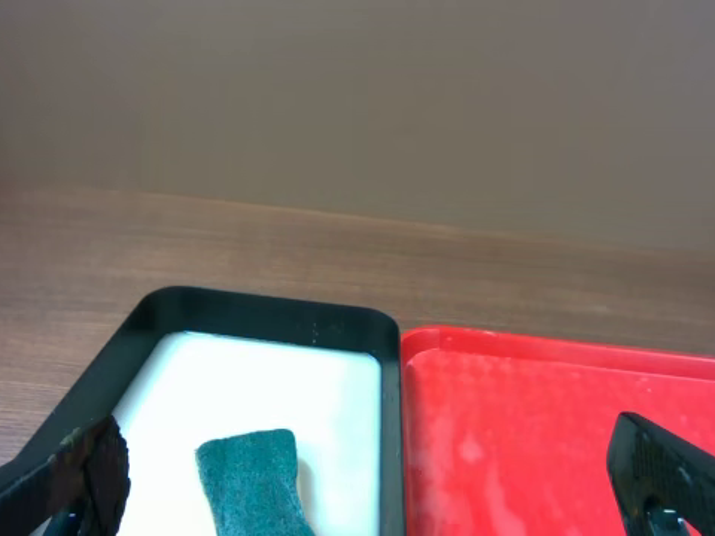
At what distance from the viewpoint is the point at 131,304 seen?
0.41m

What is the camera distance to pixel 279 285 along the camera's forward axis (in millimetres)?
455

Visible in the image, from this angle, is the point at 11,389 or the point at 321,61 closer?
the point at 11,389

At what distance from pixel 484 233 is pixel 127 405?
17.68 inches

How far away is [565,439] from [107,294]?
37.7 centimetres

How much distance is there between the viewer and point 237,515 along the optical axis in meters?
0.23

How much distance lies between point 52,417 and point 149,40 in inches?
16.98

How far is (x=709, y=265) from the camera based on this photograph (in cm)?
59.7

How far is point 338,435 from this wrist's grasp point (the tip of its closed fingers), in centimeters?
22.0

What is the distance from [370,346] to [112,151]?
42.8 cm

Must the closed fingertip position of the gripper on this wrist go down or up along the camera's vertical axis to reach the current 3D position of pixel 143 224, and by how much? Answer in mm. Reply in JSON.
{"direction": "up", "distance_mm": 82}

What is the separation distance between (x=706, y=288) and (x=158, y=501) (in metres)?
0.59

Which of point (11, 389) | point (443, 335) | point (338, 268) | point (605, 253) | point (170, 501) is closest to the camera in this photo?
point (170, 501)

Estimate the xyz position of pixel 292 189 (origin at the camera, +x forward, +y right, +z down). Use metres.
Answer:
(0.610, -0.081, -0.098)

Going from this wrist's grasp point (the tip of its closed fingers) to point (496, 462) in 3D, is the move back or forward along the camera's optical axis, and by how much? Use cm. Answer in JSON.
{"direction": "forward", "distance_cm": 20.6}

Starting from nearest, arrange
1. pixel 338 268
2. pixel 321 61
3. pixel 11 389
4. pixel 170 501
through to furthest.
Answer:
pixel 170 501 → pixel 11 389 → pixel 338 268 → pixel 321 61

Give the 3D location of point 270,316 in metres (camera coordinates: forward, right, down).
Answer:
(0.365, -0.065, 0.036)

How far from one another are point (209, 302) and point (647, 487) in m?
0.32

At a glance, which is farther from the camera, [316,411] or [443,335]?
[443,335]

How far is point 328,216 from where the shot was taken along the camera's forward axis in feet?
1.98

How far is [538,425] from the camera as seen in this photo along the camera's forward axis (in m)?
0.33

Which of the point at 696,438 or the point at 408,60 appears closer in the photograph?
the point at 696,438

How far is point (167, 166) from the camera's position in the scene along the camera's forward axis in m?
0.60

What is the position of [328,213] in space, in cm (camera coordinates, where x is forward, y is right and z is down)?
(60.8, -3.6, -6.8)

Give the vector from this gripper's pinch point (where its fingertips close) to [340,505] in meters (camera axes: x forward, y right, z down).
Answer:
(0.167, -0.011, 0.095)

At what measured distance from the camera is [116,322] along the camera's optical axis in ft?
1.25

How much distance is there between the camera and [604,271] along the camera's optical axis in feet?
1.81
